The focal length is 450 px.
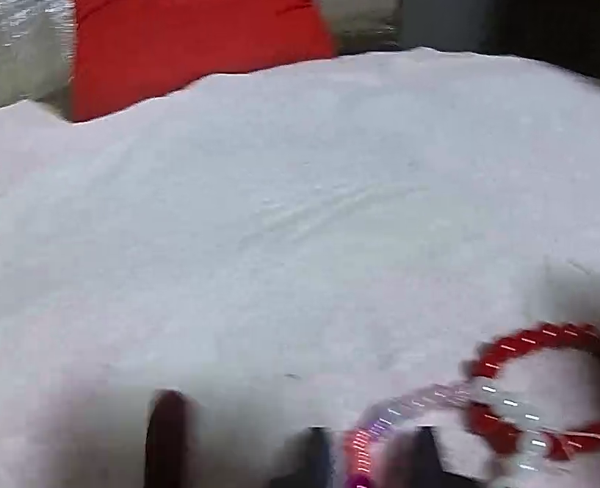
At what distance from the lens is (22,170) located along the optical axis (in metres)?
0.401

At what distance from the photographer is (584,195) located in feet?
0.725

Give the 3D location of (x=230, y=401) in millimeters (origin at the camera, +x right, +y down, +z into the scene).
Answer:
(-24, 51, 142)

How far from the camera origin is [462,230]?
0.659 ft

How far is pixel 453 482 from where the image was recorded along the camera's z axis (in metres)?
0.084

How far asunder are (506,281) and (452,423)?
73 millimetres

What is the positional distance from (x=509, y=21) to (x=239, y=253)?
957 mm

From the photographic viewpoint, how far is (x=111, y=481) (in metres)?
0.123

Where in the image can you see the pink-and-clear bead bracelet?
(366, 482)

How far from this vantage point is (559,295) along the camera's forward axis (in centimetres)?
16.1

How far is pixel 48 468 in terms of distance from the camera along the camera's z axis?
12.9 cm

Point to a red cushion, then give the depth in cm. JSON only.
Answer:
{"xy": [197, 4], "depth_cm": 61.5}

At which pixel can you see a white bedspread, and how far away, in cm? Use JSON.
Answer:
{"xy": [292, 203], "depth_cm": 23.6}

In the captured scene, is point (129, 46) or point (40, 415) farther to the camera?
point (129, 46)

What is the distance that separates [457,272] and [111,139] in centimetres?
34.9

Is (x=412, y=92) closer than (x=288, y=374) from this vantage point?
No

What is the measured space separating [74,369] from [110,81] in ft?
1.792

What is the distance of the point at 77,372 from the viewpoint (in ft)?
0.536

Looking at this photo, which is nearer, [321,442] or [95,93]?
[321,442]

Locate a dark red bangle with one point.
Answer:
(165, 468)

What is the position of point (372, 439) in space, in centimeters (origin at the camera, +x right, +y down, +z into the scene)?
(2.1, 5.7, 12.2)
